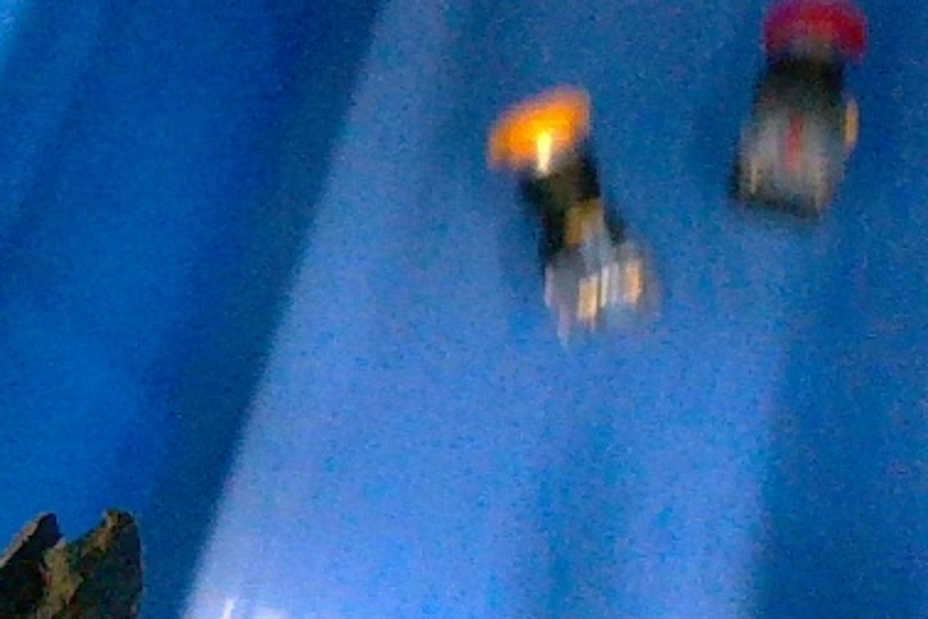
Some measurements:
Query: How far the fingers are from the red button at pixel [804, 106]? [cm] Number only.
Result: 29.9
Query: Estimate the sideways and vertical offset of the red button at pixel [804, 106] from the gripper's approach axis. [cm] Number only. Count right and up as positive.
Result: [11.0, -3.6]
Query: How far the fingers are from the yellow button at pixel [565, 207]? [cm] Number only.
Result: 25.6
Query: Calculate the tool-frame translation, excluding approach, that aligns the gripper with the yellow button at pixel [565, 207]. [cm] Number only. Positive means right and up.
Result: [2.2, -6.4]
